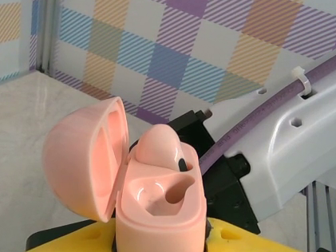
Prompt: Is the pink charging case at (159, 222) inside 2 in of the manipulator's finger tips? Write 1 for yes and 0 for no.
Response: 1

